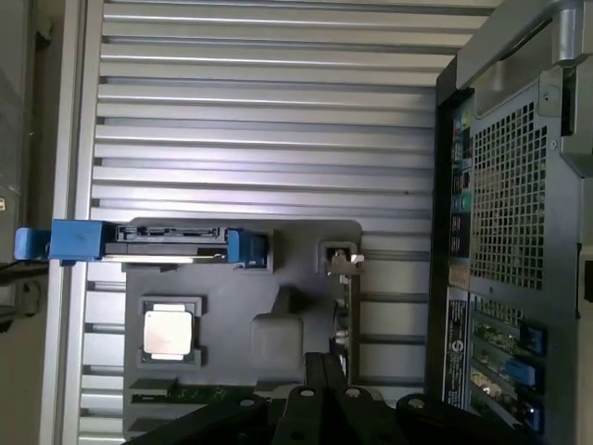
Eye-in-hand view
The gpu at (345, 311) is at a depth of 11 in.
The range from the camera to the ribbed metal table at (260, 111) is 14 in.
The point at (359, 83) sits 14 in from the camera.
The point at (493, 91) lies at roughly 10 in from the camera.
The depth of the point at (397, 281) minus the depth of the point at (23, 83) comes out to -30 in.
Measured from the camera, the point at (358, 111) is 14 in away.
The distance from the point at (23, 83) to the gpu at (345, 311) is 51 in.
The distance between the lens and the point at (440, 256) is 13 in.
